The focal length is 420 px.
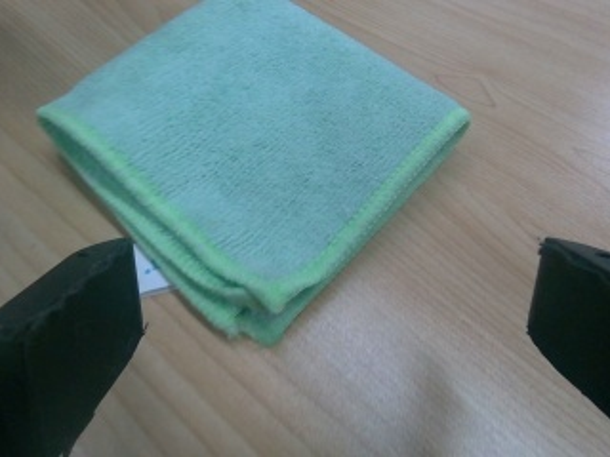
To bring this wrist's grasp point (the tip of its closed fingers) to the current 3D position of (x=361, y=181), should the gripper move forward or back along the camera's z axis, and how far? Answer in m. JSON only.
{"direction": "forward", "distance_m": 0.033}

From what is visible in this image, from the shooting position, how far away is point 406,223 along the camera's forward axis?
0.161 meters

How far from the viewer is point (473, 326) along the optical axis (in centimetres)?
14.1

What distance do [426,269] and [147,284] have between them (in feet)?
0.327

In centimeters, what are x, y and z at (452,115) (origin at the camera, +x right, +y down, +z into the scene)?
(5.5, -4.2, 15.4)

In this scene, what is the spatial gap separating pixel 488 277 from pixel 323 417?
77mm

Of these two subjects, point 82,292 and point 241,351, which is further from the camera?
point 241,351

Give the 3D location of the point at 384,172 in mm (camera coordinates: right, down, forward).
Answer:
(28, -20, 147)

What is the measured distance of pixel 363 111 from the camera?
0.514 ft

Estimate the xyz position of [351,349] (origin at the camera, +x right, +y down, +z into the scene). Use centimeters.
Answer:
(1.5, 4.0, 13.7)

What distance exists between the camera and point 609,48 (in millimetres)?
212

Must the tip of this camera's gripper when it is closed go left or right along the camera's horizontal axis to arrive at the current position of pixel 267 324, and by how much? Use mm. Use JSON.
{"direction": "left", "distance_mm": 19}

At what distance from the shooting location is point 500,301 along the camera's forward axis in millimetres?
145

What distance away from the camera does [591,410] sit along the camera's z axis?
12.8 cm

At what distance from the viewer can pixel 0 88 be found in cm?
20.0

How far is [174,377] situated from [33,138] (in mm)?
131

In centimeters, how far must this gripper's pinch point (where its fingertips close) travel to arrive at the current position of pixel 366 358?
4.5

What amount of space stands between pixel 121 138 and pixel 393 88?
103mm

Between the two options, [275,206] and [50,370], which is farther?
[275,206]

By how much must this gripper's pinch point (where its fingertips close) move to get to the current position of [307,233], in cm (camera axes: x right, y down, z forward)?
(-0.6, -0.5, 2.6)

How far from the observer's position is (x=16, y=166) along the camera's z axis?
0.175m

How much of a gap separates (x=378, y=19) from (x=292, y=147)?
12.0 centimetres

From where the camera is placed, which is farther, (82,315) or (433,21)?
(433,21)

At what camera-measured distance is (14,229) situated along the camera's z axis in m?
0.160

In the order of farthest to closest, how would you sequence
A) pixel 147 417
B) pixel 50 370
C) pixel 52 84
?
pixel 52 84
pixel 147 417
pixel 50 370

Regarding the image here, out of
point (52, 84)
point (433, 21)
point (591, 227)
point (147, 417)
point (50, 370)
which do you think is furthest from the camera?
point (433, 21)

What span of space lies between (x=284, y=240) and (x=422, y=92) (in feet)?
0.259
